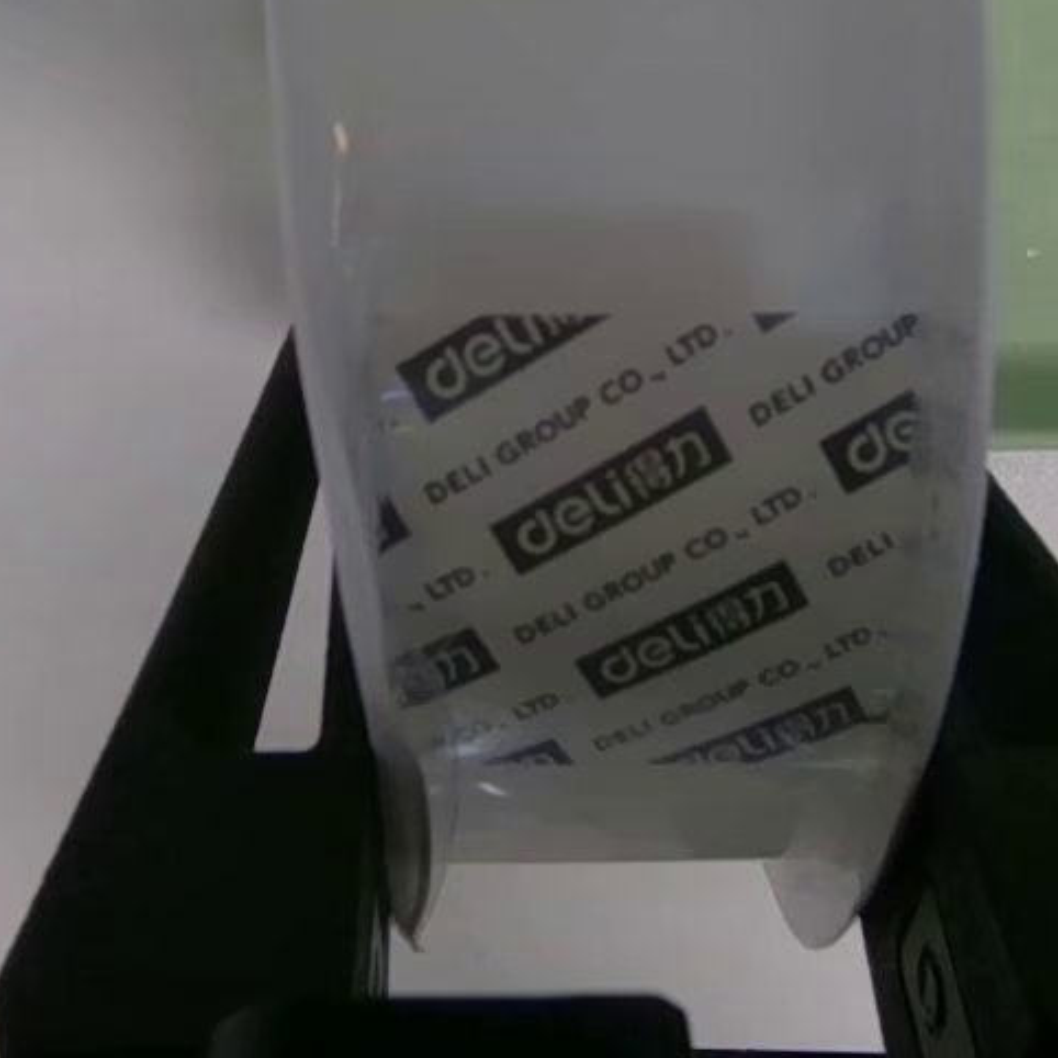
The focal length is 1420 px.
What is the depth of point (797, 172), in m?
0.076
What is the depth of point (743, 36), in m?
0.077
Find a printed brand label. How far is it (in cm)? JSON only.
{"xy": [762, 593], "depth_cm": 7.9}
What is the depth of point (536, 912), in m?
0.243
